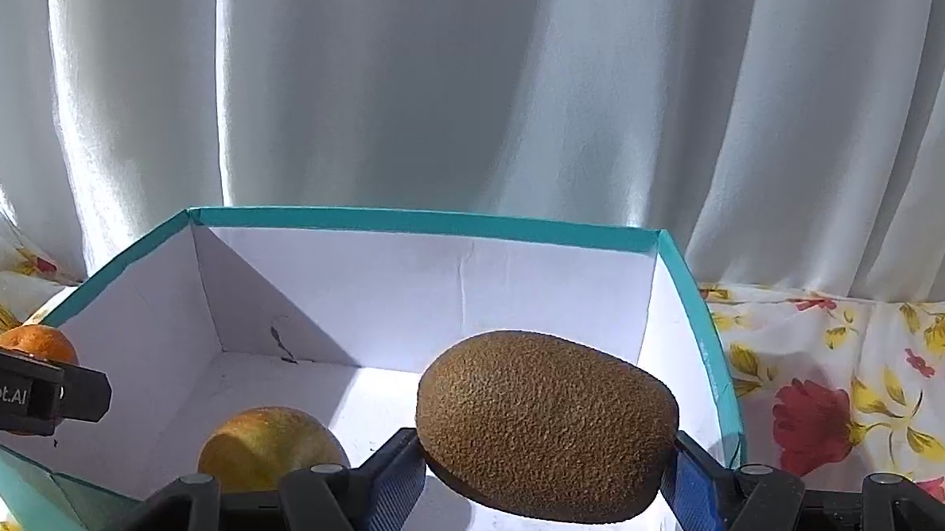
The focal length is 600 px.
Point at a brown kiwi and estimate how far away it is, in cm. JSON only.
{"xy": [538, 424], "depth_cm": 12.0}
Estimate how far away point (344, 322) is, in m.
0.348
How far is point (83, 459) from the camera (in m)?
0.229
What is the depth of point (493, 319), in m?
0.338
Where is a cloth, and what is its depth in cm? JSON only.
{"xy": [759, 12], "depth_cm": 33.4}
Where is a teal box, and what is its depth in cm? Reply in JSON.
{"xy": [233, 310], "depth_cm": 35.0}
